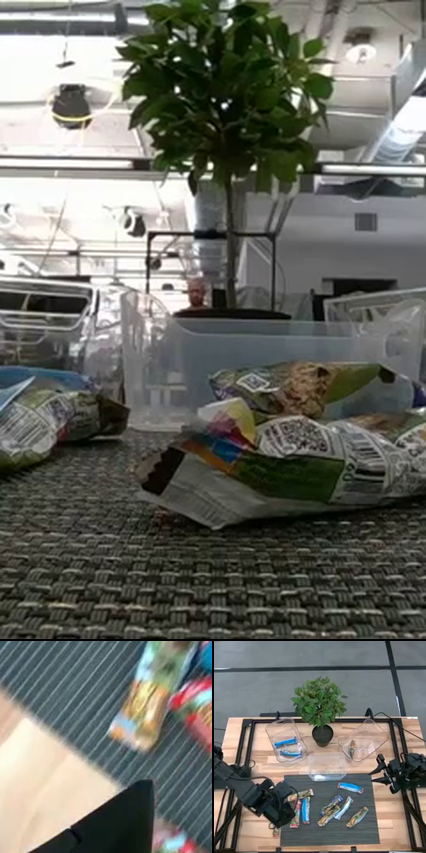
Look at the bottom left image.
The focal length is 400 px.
dist point [137, 723] to the green-gold bar at pixel [167, 660]? (Unit: inches) No need to be exact. Just the number.
Answer: 2
Estimate how far from the lens point [53, 826] is. (Unit: inches) No need to be exact. Just the number.
Answer: 12
At what distance from the camera does point [36, 767] appear? (Unit: inches) No need to be exact. Just the number.
Answer: 12
Let me check the distance from point [211, 644] to point [53, 826]. (Unit: inches) No need to be exact. Just the number.
Answer: 7
what depth is point [39, 647] at
(Unit: inches) No need to be exact. Just the number.
Answer: 12
Depth reading at the green-gold bar at pixel [167, 660]? (Unit: inches) No need to be exact. Just the number.
Answer: 11
